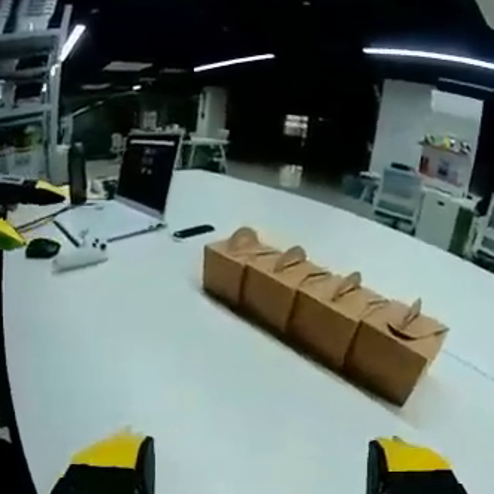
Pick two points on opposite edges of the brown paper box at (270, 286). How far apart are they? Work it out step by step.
Real size ≈ 12.6 cm
Edge pixels: (252, 316), (296, 247)
Size in pixels = √((296 − 252)² + (316 − 247)²) = 82 px
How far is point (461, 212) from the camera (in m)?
2.630
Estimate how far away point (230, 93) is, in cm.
496.1
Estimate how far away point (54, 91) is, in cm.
144.6
